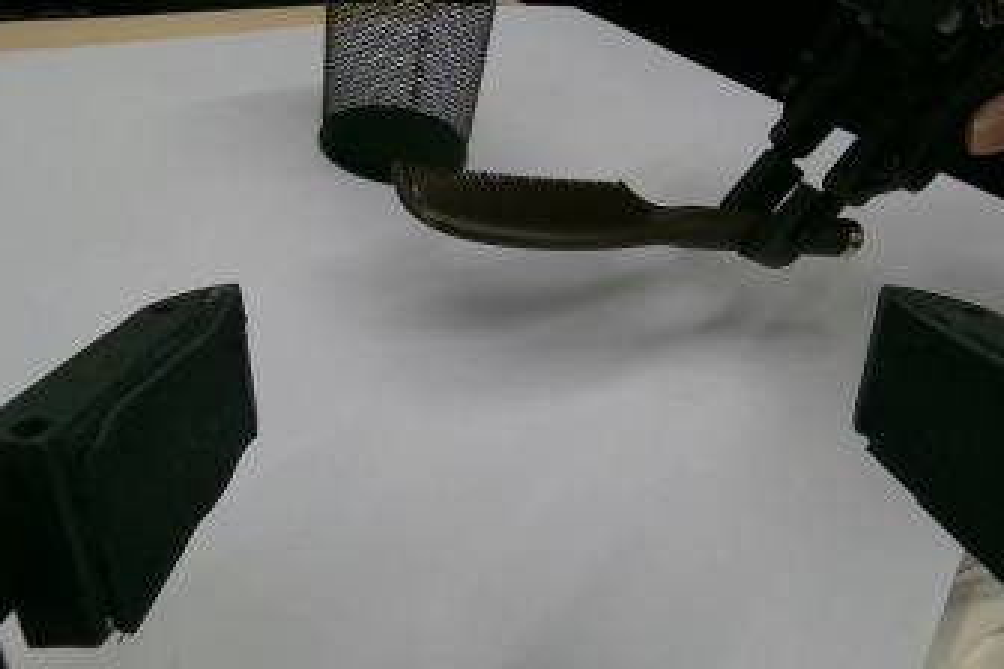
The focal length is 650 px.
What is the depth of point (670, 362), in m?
0.280
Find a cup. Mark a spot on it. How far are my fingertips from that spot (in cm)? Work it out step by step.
Where the fingertips would meet: pixel (571, 322), depth: about 11.2 cm
Cup: pixel (410, 1), depth: about 27.9 cm
Forward = object depth - fingertip depth = 27.9 - 11.2 = 16.7 cm
Right of the fingertips: about -5.4 cm
Down from the fingertips: about -13.6 cm
Straight-line distance = sqrt(forward^2 + right^2 + down^2) = sqrt(16.7^2 + (-5.4)^2 + (-13.6)^2) = 22.2 cm
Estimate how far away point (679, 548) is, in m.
0.209
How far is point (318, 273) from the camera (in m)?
0.273
